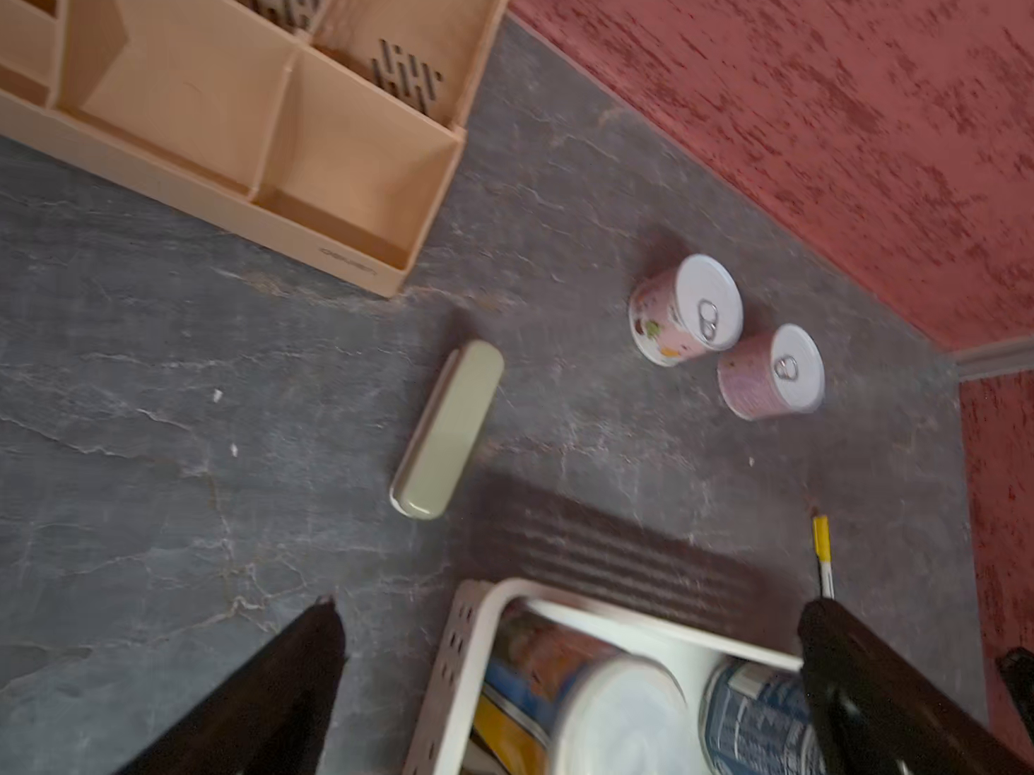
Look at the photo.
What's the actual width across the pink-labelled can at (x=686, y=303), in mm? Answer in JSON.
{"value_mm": 96}
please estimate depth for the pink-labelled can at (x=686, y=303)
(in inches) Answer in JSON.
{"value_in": 14.8}
